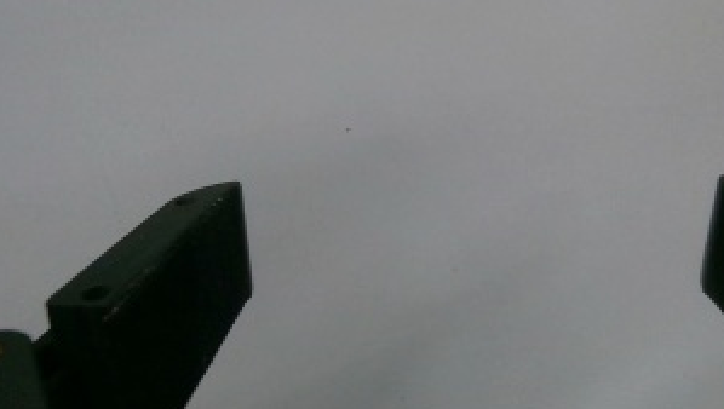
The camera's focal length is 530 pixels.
From this vantage point, how far off is pixel x=408, y=245? Report lengths in centimetres.
17.3
If I'm looking through this camera, how far away is pixel x=502, y=182? Report lengths in centimetres.
18.8
For pixel x=524, y=199 and pixel x=526, y=47, which is farther from the camera?
pixel x=526, y=47
Is it pixel x=461, y=281 or pixel x=119, y=330 that's farther from the camera?
pixel x=461, y=281
Can you tell how far pixel x=463, y=35 is from the camera? Report lengths in centimetres.
23.8
